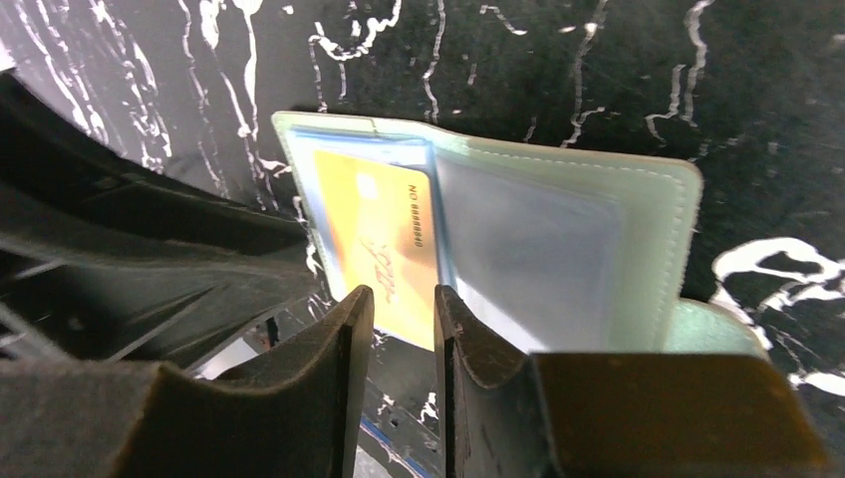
The gripper's remaining advance to be level with the tan VIP card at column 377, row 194 is three centimetres.
The left-right offset of the tan VIP card with respect to the end effector is one centimetre left.
